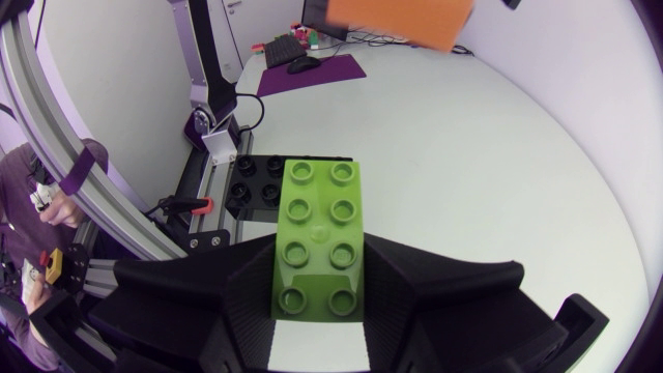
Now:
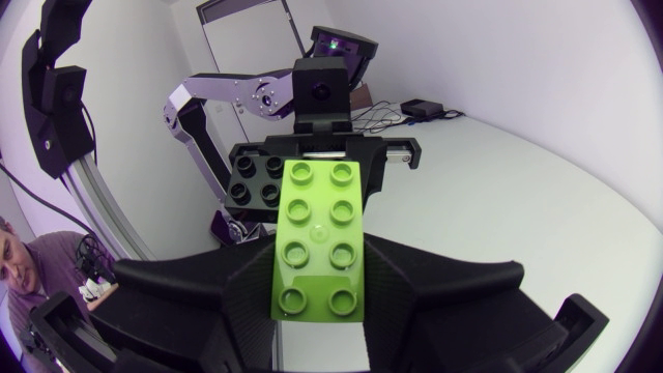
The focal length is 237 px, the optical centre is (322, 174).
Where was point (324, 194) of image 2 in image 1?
moved
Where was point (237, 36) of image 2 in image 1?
out of view
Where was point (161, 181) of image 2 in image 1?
[136, 80]
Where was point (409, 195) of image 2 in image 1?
[405, 113]
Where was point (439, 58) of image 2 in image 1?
out of view
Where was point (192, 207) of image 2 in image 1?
[166, 108]
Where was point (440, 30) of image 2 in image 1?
out of view
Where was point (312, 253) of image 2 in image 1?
moved
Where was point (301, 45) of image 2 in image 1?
out of view
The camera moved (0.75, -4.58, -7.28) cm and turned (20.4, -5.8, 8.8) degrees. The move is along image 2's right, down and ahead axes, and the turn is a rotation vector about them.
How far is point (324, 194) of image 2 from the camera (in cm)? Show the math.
Match in image 1: it moved, so can't triangulate
Depth ≈ 10.4 cm
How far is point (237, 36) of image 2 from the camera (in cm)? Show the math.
Match in image 1: out of view, so can't triangulate
Depth ≈ 218.6 cm
